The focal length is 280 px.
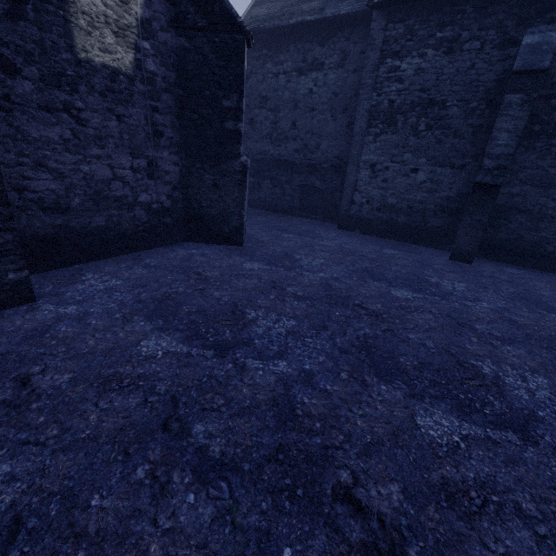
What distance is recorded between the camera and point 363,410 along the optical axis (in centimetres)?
289

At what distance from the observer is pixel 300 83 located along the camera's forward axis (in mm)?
11125

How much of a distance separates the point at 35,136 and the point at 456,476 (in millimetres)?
7254

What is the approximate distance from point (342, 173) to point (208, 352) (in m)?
9.99

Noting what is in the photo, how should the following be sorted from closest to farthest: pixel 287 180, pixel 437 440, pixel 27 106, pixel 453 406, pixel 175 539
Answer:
pixel 175 539 < pixel 437 440 < pixel 453 406 < pixel 27 106 < pixel 287 180

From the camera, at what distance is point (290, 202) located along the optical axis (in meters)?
13.0

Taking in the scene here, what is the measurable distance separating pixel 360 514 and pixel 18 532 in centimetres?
226

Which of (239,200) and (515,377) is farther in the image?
(239,200)

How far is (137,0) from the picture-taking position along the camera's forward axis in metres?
5.32

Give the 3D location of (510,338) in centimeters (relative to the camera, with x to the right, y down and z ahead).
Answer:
(374, 97, 448)

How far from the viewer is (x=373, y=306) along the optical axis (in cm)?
513

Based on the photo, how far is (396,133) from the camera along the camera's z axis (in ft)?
30.3

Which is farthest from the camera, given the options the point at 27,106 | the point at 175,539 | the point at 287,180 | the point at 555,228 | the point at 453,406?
the point at 287,180

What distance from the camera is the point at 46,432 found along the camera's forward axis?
2.39 meters

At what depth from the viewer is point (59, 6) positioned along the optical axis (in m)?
4.46

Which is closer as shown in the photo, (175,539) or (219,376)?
(175,539)

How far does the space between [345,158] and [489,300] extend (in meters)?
7.60

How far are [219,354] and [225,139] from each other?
5525 millimetres

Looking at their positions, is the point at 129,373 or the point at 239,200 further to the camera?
the point at 239,200

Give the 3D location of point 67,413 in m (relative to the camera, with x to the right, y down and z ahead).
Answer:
(-1.95, 1.26, 2.57)

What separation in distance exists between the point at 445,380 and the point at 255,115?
1296 centimetres

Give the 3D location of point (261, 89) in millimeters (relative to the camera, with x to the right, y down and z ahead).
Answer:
(-737, -8225, 12102)

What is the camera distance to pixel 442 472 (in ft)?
7.74
